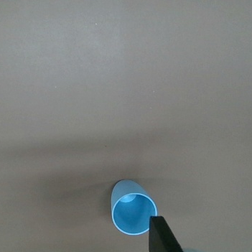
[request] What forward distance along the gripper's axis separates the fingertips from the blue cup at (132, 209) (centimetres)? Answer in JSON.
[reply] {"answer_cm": 38.7}
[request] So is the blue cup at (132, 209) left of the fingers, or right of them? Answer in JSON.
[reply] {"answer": "right"}
